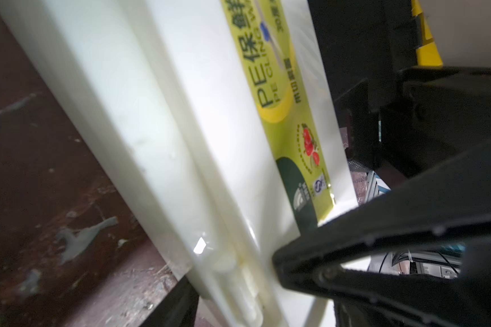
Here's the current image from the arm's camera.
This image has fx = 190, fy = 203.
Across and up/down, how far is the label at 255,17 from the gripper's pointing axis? left 0.3 centimetres / up 10.2 centimetres
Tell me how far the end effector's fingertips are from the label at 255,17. 10.3 centimetres
